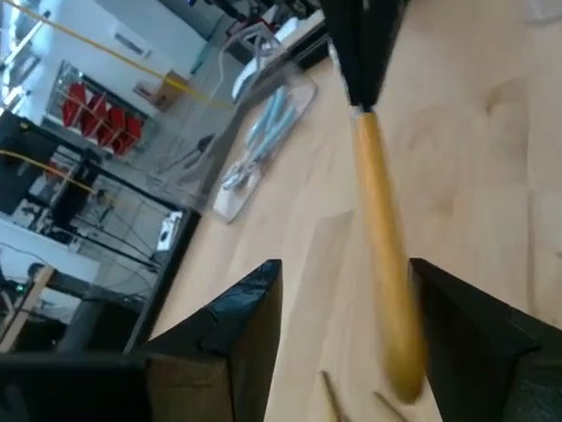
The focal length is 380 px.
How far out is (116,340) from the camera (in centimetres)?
233.9

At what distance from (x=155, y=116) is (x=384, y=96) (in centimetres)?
533.5

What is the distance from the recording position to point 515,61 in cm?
26.5

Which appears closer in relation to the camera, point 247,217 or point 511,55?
point 511,55

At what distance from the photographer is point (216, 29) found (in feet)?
17.59

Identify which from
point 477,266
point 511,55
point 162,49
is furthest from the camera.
point 162,49

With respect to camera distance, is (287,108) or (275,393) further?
(287,108)

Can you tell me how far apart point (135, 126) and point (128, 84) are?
53.6cm

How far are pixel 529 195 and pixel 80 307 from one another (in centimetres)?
282.8

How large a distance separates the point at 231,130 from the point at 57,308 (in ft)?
8.82

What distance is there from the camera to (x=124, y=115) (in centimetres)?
518.3

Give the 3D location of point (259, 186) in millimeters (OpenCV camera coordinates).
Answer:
(-28, -32, 513)

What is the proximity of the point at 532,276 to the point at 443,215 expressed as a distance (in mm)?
74

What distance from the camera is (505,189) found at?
0.22m

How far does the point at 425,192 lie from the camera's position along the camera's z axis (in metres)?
0.27

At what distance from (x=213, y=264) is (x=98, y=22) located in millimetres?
5608

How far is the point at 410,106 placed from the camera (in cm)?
33.9

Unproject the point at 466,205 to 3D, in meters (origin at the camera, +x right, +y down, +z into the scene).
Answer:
(0.119, -0.003, 0.236)

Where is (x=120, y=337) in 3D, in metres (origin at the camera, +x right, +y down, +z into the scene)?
(-0.977, 0.767, 2.357)

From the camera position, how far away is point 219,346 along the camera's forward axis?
61 millimetres

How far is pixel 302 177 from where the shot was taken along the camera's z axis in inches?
16.90

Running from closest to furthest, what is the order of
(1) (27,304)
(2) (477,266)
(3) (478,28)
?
(2) (477,266), (3) (478,28), (1) (27,304)

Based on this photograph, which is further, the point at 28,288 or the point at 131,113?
the point at 131,113
